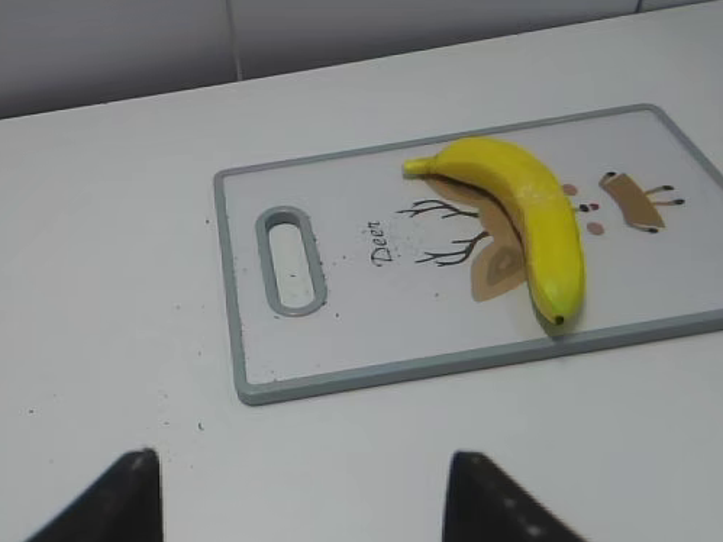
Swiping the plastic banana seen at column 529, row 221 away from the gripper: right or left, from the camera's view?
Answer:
right
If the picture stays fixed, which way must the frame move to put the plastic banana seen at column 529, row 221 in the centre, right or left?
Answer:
right
